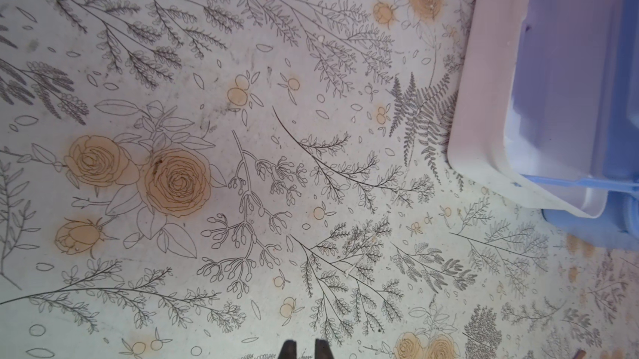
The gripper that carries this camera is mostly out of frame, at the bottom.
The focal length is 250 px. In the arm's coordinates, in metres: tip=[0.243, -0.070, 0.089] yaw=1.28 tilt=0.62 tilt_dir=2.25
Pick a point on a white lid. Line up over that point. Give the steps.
White lid: pixel (479, 130)
Spot straight below the gripper: (258, 293)
Error right in the image: about 0.172 m
Error up in the image: about 0.114 m
Image right, in the arm's axes = (cos(yaw), sin(yaw)) = (cos(1.28), sin(1.28)) = (0.287, 0.958)
Image up, in the arm's axes = (-sin(yaw), cos(yaw)) = (-0.958, 0.287)
Move = error right * image right + error up * image up = 0.172 * (0.287, 0.958) + 0.114 * (-0.958, 0.287) = (-0.060, 0.197) m
Goal = tip + move = (0.243, -0.070) + (-0.060, 0.197) = (0.183, 0.127) m
Distance to move = sqrt((-0.060)^2 + 0.197^2) = 0.206 m
Lined up before moving (within 0.02 m)? 0.206 >= 0.02, so no
